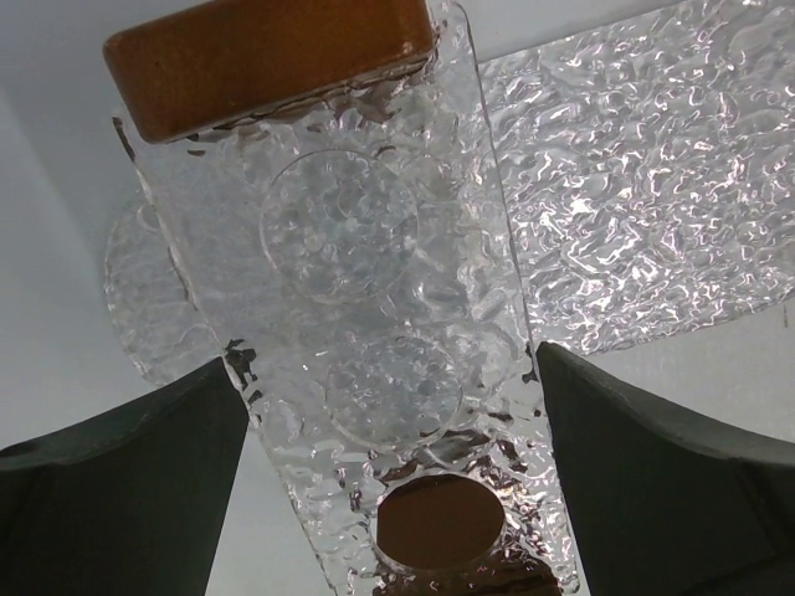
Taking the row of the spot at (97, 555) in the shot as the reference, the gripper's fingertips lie above it.
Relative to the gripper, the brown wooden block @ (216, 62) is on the left.
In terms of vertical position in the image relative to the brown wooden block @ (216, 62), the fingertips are further down.
